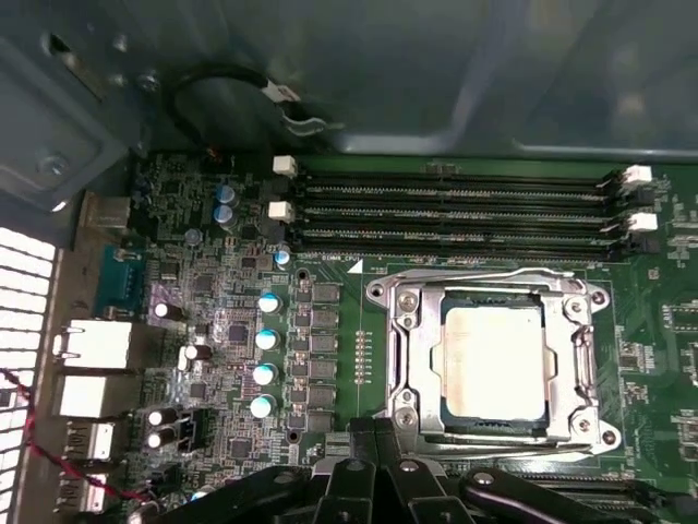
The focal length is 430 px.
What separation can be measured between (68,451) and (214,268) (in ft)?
0.286

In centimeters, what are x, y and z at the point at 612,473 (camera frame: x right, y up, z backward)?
(10.4, -8.1, -16.8)

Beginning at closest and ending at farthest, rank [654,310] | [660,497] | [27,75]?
[27,75] < [660,497] < [654,310]

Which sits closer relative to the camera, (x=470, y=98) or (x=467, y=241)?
(x=470, y=98)

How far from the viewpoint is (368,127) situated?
7.24 inches

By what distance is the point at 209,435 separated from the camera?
0.174 m

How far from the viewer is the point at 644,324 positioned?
0.592ft

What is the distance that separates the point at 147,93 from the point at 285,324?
101 mm

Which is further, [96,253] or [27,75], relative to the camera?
[96,253]

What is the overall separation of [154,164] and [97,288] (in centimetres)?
6.2

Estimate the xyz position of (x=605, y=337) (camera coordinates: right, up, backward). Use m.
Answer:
(0.108, -0.030, -0.180)

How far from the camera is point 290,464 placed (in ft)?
0.568

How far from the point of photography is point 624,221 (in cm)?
17.6

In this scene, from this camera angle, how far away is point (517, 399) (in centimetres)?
16.8

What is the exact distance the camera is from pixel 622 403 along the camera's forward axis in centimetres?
17.4

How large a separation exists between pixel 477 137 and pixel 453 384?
0.338ft

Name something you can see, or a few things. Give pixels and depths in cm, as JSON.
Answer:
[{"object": "green motherboard", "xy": [219, 329], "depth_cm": 18.3}, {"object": "cpu", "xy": [493, 364], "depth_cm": 17.0}]

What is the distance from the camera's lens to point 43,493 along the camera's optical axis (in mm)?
147
